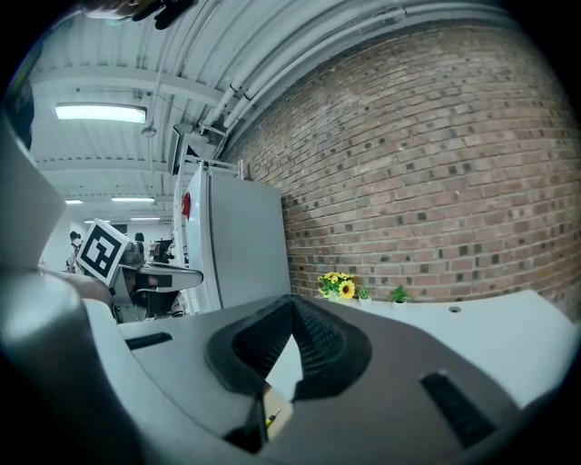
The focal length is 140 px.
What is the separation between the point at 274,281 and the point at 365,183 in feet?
2.478

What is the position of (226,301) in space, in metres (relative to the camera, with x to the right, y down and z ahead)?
(-0.311, 0.342, 0.574)

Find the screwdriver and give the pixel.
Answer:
(269, 422)

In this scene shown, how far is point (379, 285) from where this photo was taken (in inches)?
23.47

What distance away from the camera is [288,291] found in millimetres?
892

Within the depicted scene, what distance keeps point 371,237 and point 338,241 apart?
0.185m

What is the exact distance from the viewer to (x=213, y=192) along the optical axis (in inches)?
23.46

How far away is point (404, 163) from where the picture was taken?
49.3 cm

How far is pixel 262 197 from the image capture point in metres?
0.827

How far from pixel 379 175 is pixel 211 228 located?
2.737 feet

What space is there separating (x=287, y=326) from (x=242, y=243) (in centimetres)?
64.4

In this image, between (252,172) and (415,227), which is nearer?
(415,227)

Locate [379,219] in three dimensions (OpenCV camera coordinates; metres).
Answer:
(0.425, -0.053, 0.593)

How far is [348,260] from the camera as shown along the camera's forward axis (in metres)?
0.709

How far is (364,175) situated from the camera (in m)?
0.629

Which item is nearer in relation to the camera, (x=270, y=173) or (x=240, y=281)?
(x=240, y=281)

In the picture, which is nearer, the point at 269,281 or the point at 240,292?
the point at 240,292

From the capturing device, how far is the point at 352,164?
26.15 inches
